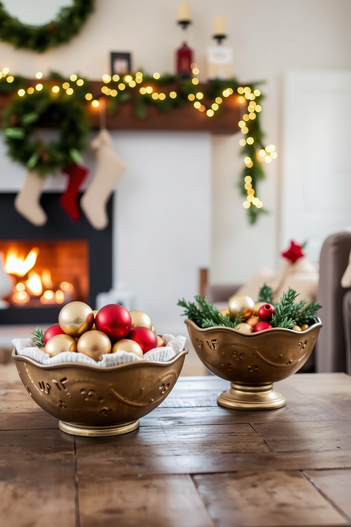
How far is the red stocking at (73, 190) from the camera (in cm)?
331.2
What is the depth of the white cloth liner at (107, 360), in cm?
74.7
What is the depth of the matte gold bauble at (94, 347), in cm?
74.9
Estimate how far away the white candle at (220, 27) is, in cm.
345.9
